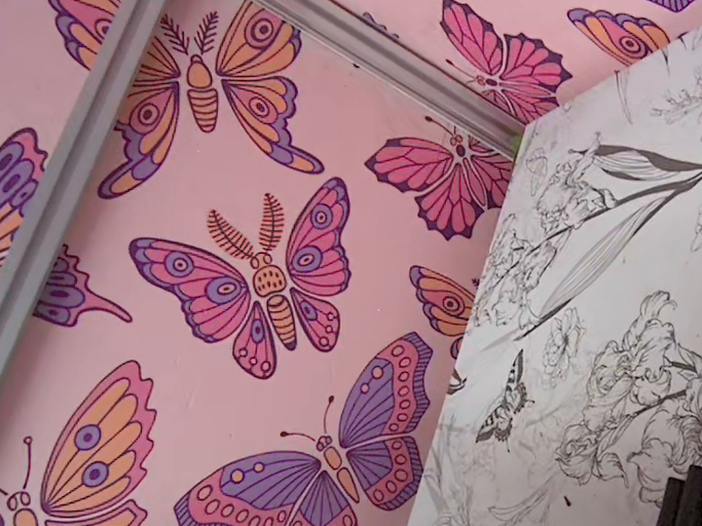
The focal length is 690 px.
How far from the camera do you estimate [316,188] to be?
79.3 cm

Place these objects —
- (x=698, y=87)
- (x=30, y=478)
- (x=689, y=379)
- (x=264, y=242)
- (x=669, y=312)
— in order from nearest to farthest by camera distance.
(x=689, y=379), (x=669, y=312), (x=698, y=87), (x=30, y=478), (x=264, y=242)

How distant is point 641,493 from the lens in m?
0.387

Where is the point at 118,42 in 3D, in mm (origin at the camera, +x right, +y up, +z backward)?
(-190, 178, -733)

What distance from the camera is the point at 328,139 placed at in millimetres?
803

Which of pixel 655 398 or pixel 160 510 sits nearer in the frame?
pixel 655 398

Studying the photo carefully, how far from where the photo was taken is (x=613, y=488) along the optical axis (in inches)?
16.23

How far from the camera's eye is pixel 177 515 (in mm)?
721

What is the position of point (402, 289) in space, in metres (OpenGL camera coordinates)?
(0.062, -0.029, -0.803)

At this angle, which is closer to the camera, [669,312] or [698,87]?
[669,312]

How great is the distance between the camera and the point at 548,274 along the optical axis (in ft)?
1.987

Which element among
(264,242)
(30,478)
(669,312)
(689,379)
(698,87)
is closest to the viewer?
(689,379)

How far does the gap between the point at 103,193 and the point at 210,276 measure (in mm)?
111

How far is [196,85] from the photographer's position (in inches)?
30.58

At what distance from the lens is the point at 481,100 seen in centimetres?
82.2

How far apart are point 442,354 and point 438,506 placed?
0.204m

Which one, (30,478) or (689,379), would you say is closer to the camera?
(689,379)

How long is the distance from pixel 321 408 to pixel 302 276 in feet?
0.430

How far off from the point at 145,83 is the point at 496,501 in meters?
0.498

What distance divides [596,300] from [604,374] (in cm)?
6.9

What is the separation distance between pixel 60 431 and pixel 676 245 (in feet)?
1.840

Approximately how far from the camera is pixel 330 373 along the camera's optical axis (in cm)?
77.3

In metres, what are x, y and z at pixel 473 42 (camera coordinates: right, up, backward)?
(0.131, 0.212, -0.740)
